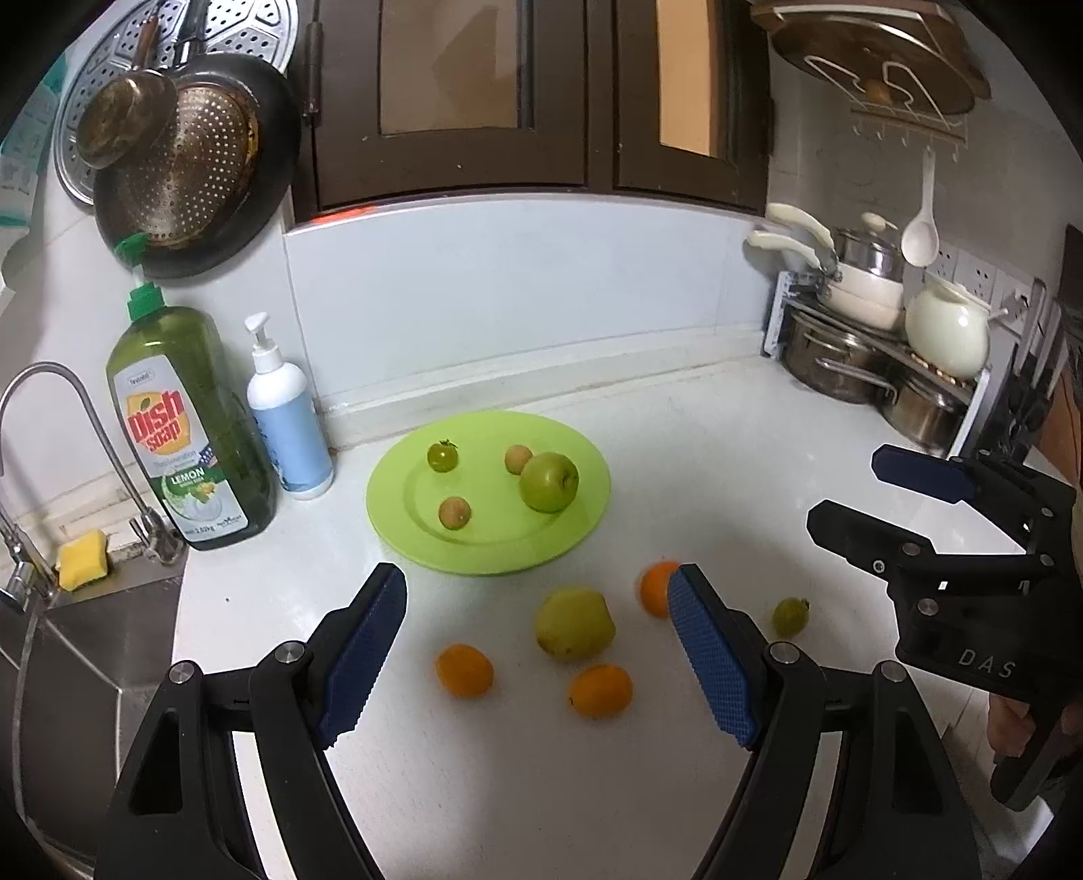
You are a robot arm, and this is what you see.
Prompt: After applying np.flipud to the image, which would appear lower, the green apple or the yellow-green pear?
Response: the green apple

Prompt: Of the white pump bottle near 288,420 and the green apple, how many sit further right in the photo than the green apple: none or one?
Response: none

Prompt: To push the yellow-green pear closer to the small green fruit near 790,614, which way in the camera image should the gripper shove it, left or right?
Response: right

Prompt: Suppose you stand behind the camera facing the same way. Which shoulder, left or right, is the small green fruit near 790,614 closer to?
Response: right

Prompt: Suppose a robot drags the dish soap bottle near 182,433 a little to the left. Relative to the image, is that away from the centre or toward the centre?
Response: away from the centre

Prompt: If you stood opposite the camera facing the lens, which side is the dish soap bottle near 182,433 on, right or left?
Response: right

